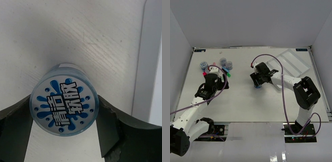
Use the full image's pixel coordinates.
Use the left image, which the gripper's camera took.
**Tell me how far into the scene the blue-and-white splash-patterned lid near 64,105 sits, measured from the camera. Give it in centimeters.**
12.0 cm, roughly.

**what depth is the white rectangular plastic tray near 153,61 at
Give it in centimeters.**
Close to 15.1 cm.

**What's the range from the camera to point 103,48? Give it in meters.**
Depth: 0.179 m.

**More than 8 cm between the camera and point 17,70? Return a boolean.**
true

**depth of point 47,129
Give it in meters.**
Its depth is about 0.124 m.

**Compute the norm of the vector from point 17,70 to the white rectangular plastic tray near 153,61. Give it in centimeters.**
Approximately 16.9 cm.

